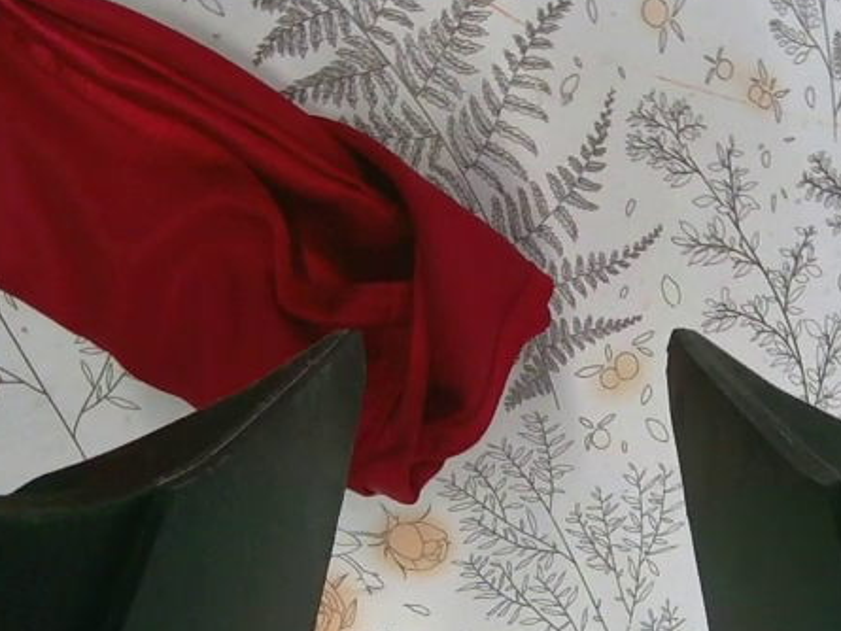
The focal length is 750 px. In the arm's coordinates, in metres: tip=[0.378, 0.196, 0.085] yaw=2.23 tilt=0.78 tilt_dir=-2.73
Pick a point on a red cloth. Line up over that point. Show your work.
Red cloth: at (203, 225)
Spot straight below the gripper: (477, 307)
Gap right in the image ≈ -0.067 m
Gap up in the image ≈ 0.021 m
Image right, in the arm's axes = (cos(yaw), sin(yaw)) = (cos(2.23), sin(2.23)) = (-0.612, 0.790)
Image up, in the arm's axes = (-sin(yaw), cos(yaw)) = (-0.790, -0.612)
Move = gap right × image right + gap up × image up = -0.067 × (-0.612, 0.790) + 0.021 × (-0.790, -0.612) = (0.024, -0.066) m
New position = tip + move = (0.378, 0.196) + (0.024, -0.066) = (0.402, 0.130) m
Distance to move = √(0.024² + (-0.066)²) = 0.070 m
Lined up before moving (within 0.02 m)? 0.070 ≥ 0.02, so no
